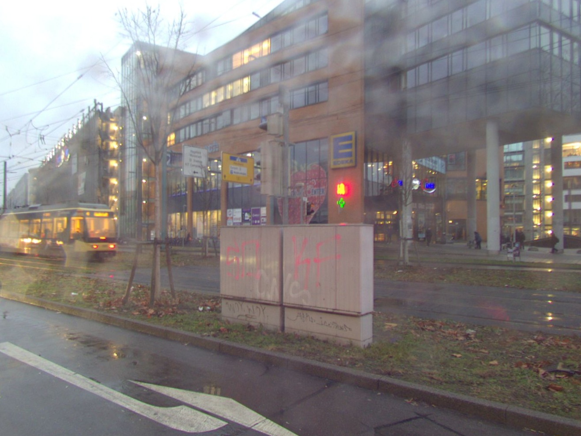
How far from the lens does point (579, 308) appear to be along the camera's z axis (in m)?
10.1

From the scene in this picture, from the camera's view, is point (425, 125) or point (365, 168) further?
point (365, 168)

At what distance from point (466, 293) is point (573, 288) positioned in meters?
3.82

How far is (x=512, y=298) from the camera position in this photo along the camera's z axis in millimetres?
11735

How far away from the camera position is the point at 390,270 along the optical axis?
17.6ft

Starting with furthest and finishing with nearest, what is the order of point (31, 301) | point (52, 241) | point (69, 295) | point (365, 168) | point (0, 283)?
point (365, 168), point (52, 241), point (0, 283), point (69, 295), point (31, 301)

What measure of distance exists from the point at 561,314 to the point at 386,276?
6.09m

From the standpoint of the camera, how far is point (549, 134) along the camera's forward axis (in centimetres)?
4075

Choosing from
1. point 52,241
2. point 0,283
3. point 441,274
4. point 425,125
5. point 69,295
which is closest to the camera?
point 69,295

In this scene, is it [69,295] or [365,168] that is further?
[365,168]

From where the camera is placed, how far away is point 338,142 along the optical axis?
1611 inches

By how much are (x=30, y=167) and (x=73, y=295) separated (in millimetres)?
20461

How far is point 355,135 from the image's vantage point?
40051mm

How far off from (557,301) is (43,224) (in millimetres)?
25729

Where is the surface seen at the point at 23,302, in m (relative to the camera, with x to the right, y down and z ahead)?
(-5.45, 1.68, 8.37)

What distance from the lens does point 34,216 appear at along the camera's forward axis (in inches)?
1039

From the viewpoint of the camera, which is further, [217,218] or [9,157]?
[217,218]

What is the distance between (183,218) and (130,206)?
11041 mm

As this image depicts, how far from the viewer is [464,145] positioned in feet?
147

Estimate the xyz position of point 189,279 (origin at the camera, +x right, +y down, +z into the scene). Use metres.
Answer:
(-3.66, 2.16, 15.54)

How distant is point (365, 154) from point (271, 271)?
39.4 meters

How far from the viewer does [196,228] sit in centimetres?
5557

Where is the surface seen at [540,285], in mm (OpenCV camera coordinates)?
(7804, 2066, 15040)
